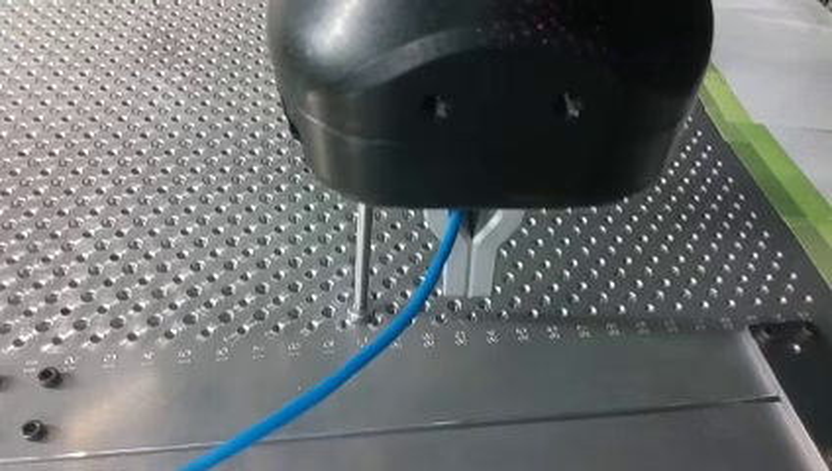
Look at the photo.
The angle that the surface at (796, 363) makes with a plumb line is 89 degrees.
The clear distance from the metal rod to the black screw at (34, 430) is 7in.
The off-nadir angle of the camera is 43 degrees.
